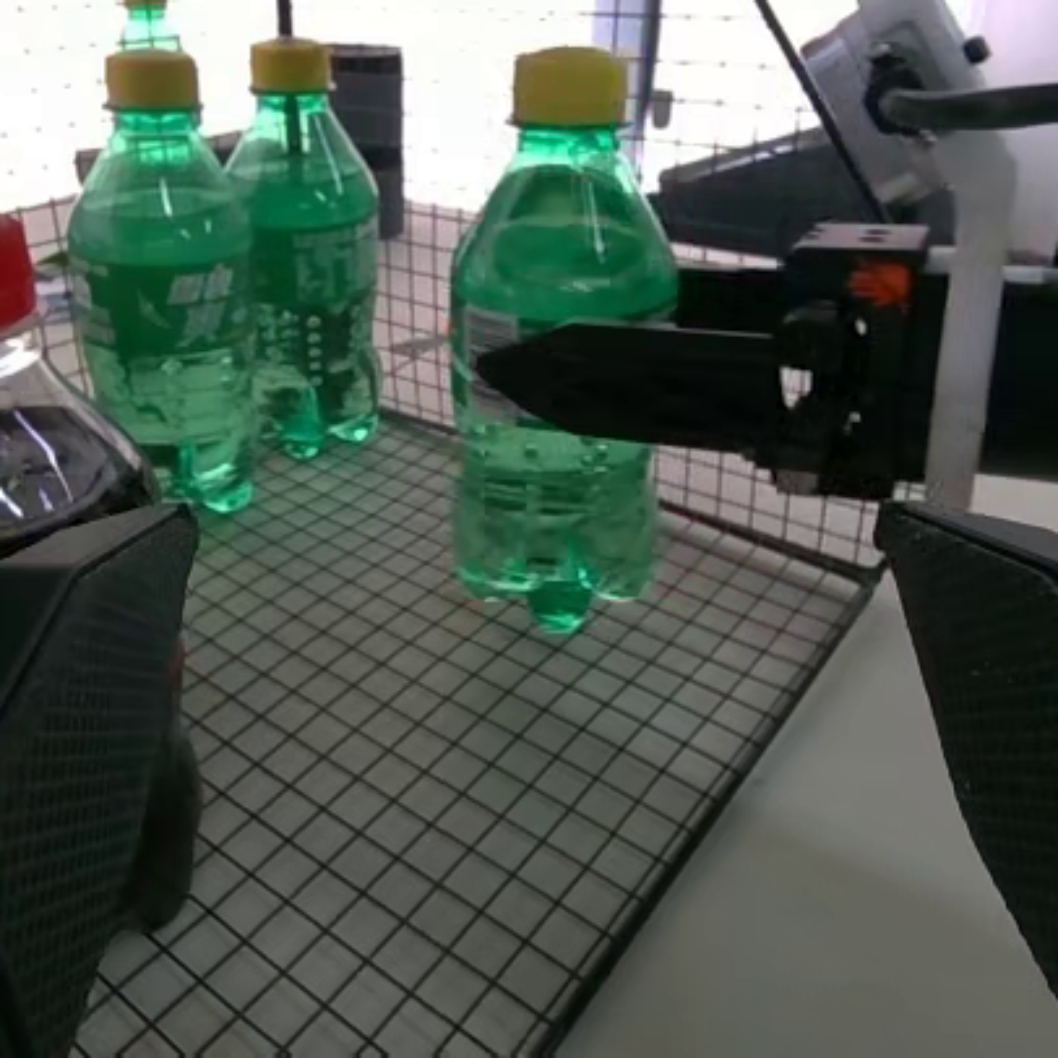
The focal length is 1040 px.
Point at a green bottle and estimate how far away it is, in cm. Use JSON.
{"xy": [157, 235], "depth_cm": 31.7}
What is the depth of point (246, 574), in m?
0.35
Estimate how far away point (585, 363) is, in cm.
24.6
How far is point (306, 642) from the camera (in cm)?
31.9
